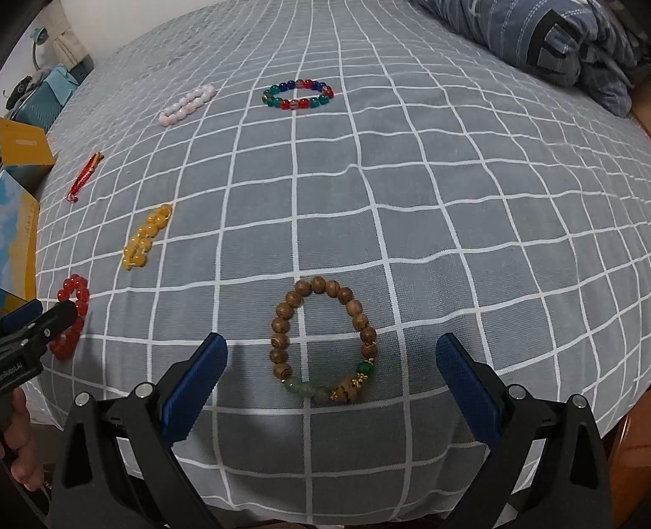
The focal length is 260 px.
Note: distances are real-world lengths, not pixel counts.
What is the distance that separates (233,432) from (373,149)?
203 millimetres

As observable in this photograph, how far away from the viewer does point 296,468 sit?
0.097 meters

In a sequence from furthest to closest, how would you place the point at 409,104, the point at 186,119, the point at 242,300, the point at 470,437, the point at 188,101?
the point at 188,101, the point at 186,119, the point at 409,104, the point at 242,300, the point at 470,437

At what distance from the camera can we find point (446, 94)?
0.195 meters

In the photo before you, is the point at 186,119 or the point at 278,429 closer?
the point at 278,429

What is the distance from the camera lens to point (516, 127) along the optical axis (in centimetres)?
17.2

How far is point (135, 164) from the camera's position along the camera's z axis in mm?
204

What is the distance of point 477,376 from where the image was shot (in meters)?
0.073

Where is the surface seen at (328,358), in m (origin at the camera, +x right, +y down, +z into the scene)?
(0.001, 0.046, 0.121)

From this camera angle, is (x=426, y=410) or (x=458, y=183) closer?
(x=426, y=410)

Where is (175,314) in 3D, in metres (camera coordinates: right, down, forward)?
(-0.092, 0.031, 0.138)

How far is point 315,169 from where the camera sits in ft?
0.568

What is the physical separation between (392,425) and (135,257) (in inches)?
7.78

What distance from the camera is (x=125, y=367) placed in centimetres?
12.3

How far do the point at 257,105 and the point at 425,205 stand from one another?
19.0 centimetres

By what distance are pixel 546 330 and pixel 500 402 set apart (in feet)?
0.292

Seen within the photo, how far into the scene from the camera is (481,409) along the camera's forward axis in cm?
6.3

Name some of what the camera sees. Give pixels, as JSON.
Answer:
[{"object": "brown wooden bead bracelet", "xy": [322, 340]}]
